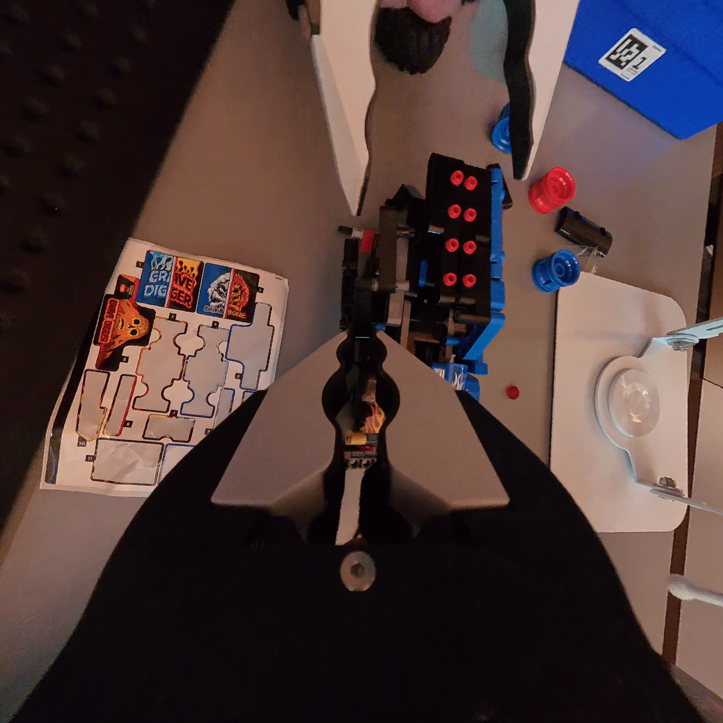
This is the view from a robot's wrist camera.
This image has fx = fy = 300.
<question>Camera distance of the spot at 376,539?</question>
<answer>20.2 cm</answer>
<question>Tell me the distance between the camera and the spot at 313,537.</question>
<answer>19.6 cm</answer>
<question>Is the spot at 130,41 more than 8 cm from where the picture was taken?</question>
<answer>Yes</answer>
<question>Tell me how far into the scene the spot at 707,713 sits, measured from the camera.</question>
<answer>17.9 cm</answer>
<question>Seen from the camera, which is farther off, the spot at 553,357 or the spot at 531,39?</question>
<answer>The spot at 553,357</answer>
